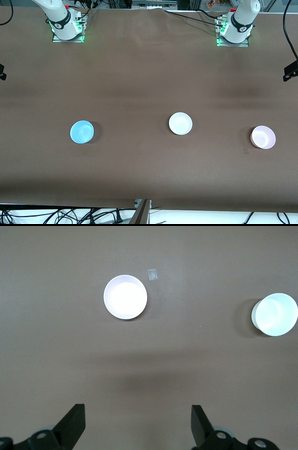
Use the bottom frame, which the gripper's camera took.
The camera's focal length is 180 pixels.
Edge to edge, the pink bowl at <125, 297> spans 0.125 meters.
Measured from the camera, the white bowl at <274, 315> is 0.533 meters away.
